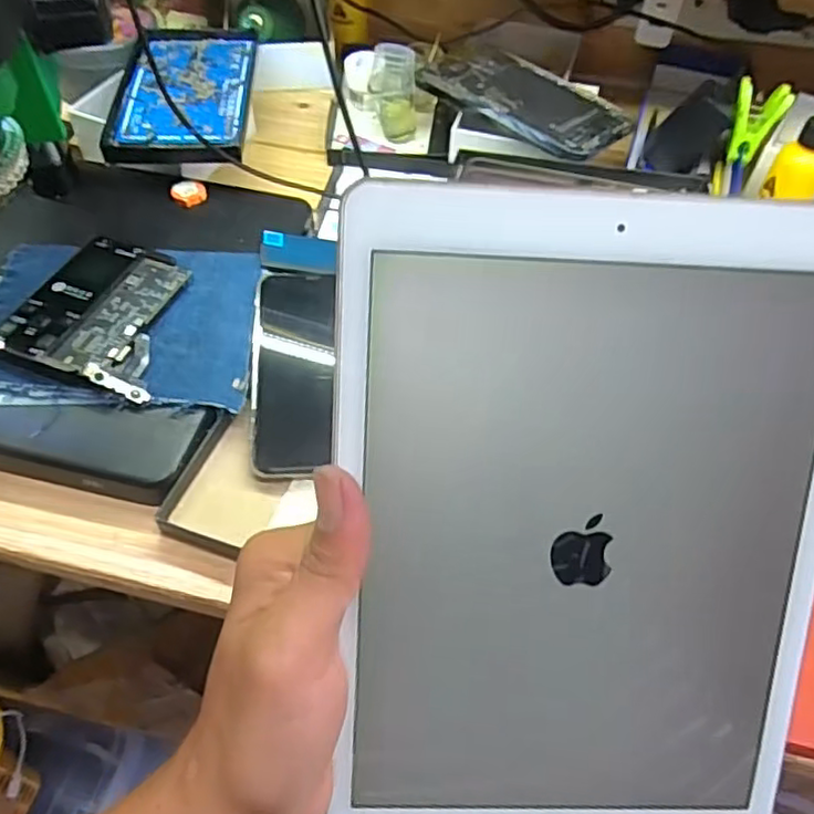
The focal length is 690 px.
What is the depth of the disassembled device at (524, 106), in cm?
53.1
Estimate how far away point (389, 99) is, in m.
0.567
